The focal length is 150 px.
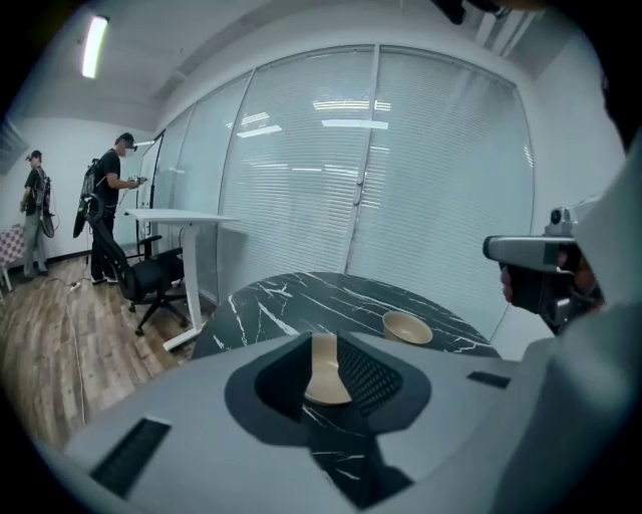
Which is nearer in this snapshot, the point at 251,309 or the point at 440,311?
the point at 251,309

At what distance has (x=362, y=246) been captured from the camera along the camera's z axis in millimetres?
816

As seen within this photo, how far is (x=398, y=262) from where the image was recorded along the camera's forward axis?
0.762 metres

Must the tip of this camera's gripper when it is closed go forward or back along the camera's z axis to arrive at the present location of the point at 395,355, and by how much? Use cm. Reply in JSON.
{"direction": "back", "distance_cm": 4.6}

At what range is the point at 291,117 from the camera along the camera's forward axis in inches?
30.90

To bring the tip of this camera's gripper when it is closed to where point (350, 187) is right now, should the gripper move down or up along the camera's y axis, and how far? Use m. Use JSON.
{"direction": "up", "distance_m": 0.429}

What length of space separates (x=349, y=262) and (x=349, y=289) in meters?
0.309

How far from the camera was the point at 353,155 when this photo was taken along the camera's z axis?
722mm

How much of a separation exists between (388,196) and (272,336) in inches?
31.28

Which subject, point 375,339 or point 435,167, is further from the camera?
point 435,167

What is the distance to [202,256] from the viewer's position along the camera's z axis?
127.9 cm

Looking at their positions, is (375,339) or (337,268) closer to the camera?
(375,339)

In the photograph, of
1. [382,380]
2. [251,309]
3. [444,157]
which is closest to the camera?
[382,380]

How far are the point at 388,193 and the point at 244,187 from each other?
0.974 m

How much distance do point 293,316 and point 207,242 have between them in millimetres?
1353

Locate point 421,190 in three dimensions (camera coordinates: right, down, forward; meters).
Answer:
(0.515, -0.345, 0.656)

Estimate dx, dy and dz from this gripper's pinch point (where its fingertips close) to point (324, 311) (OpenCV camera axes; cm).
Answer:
(0.0, 9.4, 28.5)

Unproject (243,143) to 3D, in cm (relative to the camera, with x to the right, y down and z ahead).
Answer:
(-60.4, -88.5, 92.8)

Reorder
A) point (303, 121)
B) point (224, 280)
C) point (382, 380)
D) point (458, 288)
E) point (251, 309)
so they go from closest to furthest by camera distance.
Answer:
point (382, 380), point (251, 309), point (458, 288), point (303, 121), point (224, 280)

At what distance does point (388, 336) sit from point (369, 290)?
31.3cm

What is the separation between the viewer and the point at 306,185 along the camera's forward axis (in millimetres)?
837

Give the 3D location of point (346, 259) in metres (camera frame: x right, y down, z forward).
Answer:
(0.138, 0.012, 0.818)

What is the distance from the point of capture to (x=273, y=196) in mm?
920

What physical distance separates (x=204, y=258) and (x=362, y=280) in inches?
57.88

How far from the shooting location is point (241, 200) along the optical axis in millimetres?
1013

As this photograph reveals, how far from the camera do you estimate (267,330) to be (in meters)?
0.283

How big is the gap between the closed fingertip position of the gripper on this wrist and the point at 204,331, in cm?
27.6
